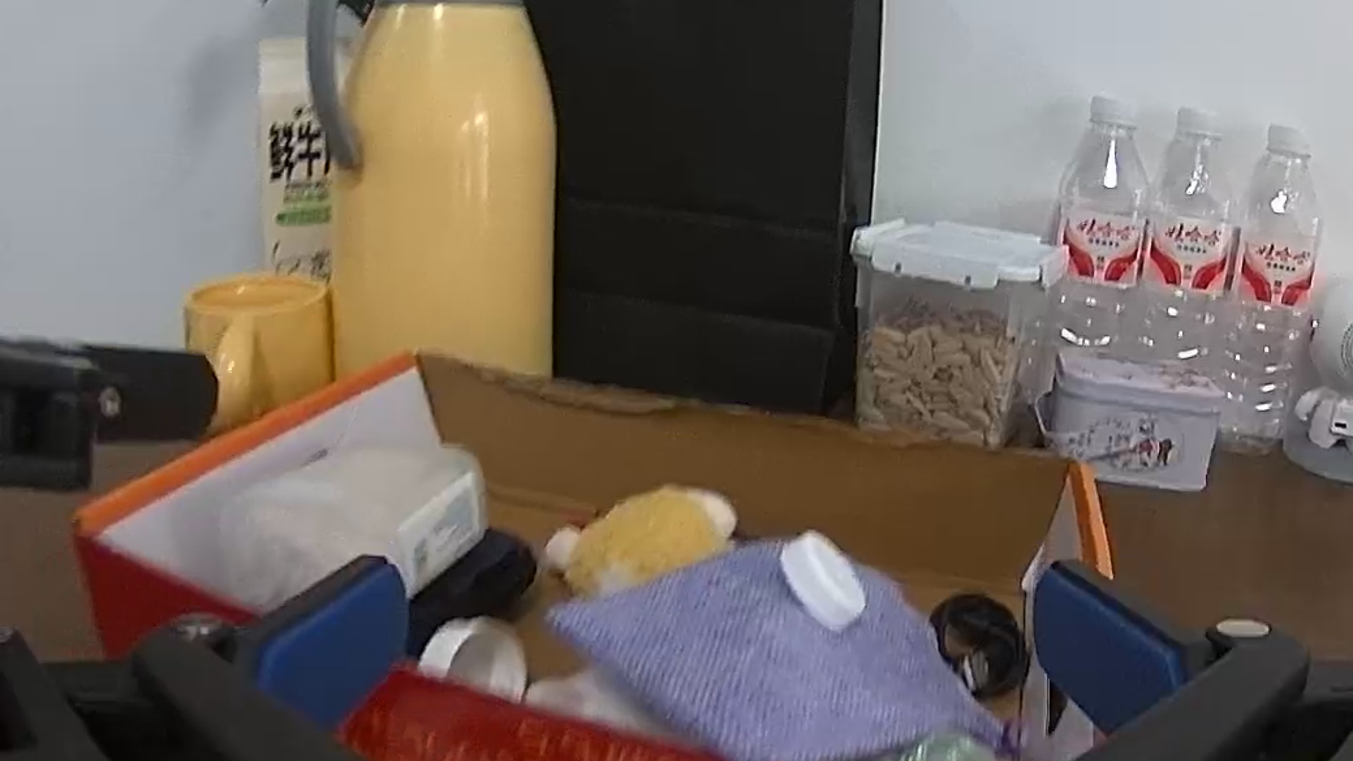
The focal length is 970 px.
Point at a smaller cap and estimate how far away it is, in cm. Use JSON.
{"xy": [819, 576], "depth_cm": 26.9}
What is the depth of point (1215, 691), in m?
0.075
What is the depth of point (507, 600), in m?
0.359
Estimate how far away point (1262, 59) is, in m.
0.579
